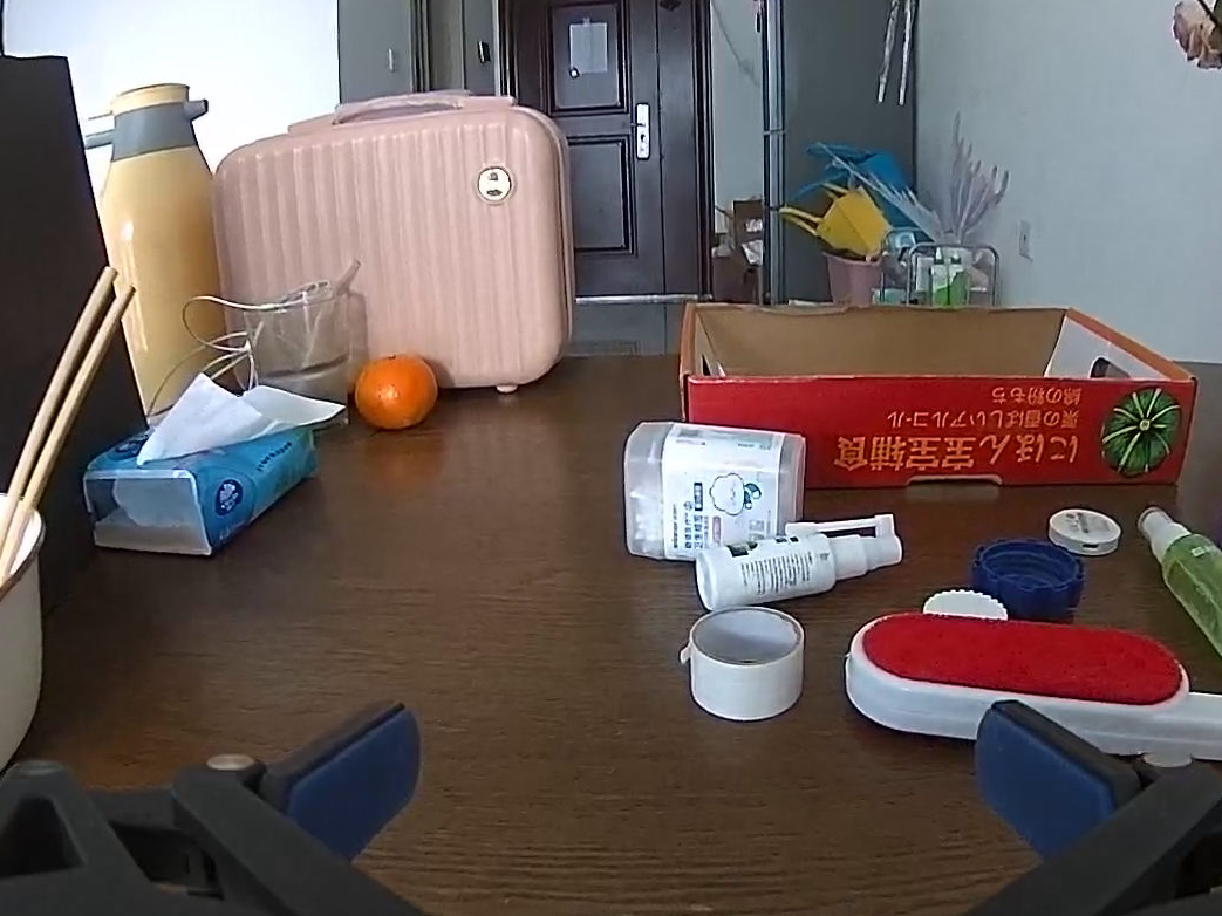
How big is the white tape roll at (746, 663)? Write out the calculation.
Real size ≈ 4.4 cm
Edge pixels: (687, 665), (804, 665)
Size in pixels = 804 - 687 = 117 px
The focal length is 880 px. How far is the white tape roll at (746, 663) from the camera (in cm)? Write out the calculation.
Distance = focal length × real size / size in pixels = 880 × 4.4 / 117 = 33.1 cm
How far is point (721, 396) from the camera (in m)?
0.496
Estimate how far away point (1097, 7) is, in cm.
143.3
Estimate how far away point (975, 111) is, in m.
2.310
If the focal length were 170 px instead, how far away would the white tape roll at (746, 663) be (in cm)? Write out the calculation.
Distance = focal length × real size / size in pixels = 170 × 4.4 / 117 = 6.4 cm
